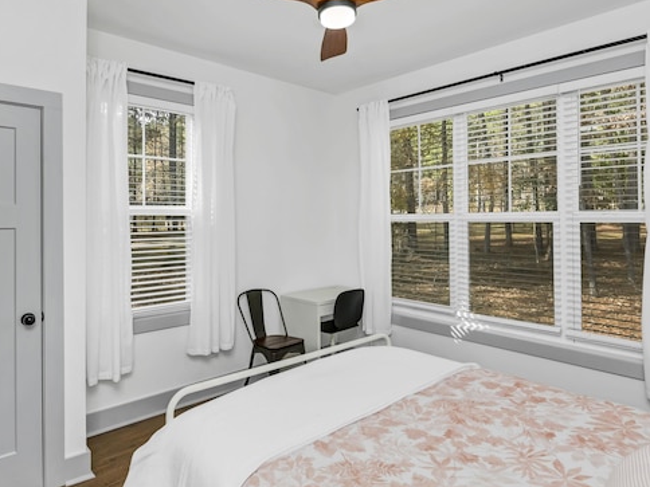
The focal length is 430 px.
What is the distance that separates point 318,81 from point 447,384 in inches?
113

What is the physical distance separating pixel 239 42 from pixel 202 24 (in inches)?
13.1

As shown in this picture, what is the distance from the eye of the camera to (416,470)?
1.40 metres

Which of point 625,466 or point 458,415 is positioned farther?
point 458,415

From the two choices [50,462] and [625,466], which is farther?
[50,462]

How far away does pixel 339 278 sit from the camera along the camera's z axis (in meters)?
4.34

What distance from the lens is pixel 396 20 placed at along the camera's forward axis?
2.75 meters

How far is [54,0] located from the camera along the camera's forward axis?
88.4 inches

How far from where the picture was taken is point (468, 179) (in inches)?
136

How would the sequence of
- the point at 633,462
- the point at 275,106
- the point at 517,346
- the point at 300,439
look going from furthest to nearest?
1. the point at 275,106
2. the point at 517,346
3. the point at 300,439
4. the point at 633,462

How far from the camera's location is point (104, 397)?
2.92 metres

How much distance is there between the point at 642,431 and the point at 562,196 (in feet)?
5.54

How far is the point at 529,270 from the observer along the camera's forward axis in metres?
3.14

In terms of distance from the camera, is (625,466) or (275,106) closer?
(625,466)

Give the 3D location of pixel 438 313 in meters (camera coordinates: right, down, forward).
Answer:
(0.93, 0.58, 3.62)

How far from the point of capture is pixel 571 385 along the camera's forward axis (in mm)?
2892

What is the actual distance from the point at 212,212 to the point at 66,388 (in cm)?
153

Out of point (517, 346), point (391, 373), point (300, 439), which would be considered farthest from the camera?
point (517, 346)

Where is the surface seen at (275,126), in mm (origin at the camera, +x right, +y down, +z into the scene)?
(-447, -1058, 3897)

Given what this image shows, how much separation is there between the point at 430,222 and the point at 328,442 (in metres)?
2.48

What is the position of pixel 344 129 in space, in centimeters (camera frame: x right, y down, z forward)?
(19, -112, 424)

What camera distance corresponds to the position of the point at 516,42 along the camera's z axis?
3.09m

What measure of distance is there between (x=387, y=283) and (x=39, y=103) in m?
2.79
